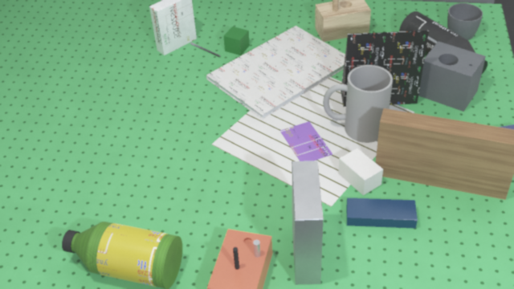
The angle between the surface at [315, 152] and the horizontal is 0°.
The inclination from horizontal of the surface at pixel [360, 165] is 0°.
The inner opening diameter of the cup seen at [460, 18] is 2.3 inches.
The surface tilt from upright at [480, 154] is 0°.
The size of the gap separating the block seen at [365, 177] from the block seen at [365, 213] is 0.8 inches.
